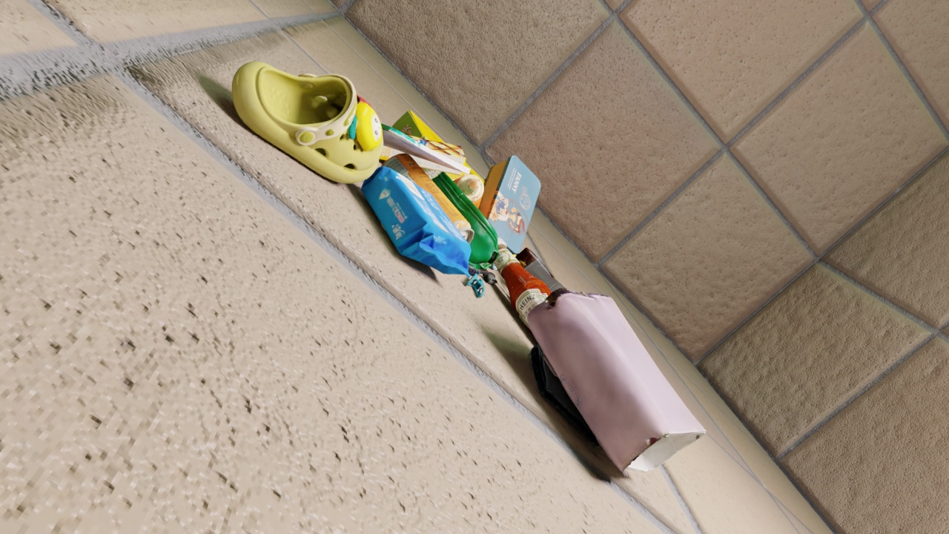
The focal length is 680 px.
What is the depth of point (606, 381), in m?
0.705
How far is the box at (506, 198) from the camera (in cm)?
116.2
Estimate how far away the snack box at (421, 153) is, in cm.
106.5
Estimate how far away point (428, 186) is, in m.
0.848
